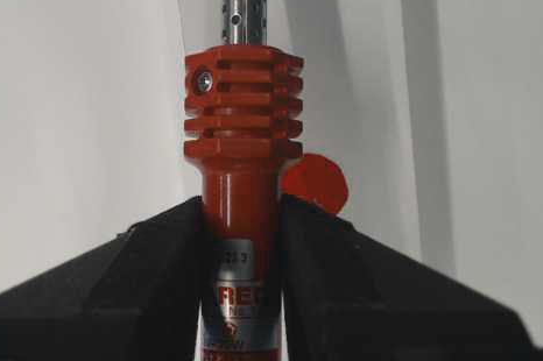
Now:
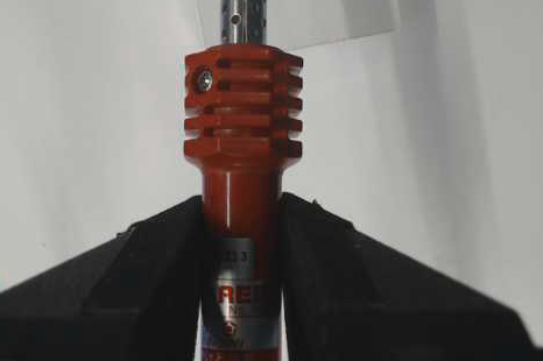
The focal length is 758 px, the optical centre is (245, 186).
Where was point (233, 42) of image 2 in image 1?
on the gripper
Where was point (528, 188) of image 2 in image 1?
out of view
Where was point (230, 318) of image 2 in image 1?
moved
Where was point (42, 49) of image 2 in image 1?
hidden
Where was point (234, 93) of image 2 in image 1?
moved
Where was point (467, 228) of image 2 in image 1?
out of view
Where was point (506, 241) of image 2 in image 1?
out of view
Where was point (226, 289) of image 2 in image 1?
moved
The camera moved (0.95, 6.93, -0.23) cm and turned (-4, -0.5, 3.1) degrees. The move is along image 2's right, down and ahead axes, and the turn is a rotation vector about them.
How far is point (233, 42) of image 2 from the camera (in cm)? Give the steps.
Same point in image 1: it moves with the camera, so can't triangulate
Depth by eye ≈ 15.1 cm
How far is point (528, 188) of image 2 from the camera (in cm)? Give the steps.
Same point in image 1: out of view, so can't triangulate
Depth by eye ≈ 24.0 cm
